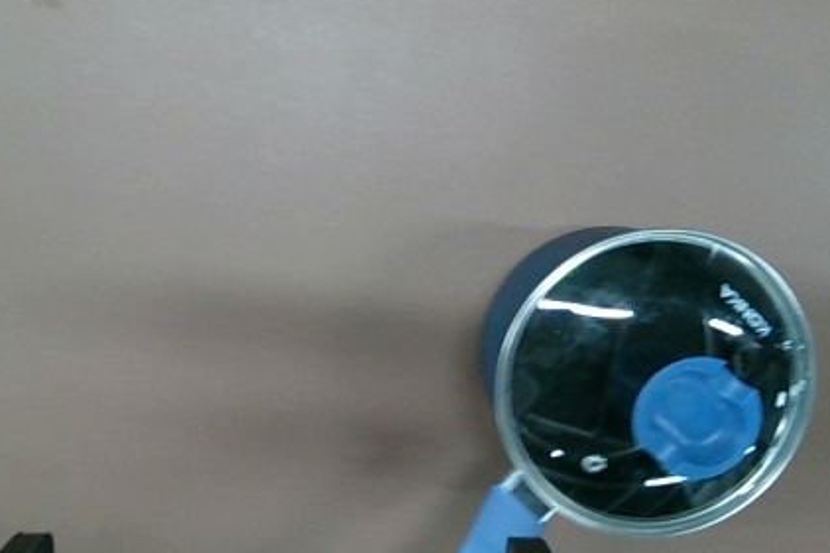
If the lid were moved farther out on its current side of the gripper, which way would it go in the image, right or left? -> right
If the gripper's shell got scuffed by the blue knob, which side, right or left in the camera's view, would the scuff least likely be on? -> left
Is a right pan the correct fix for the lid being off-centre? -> yes
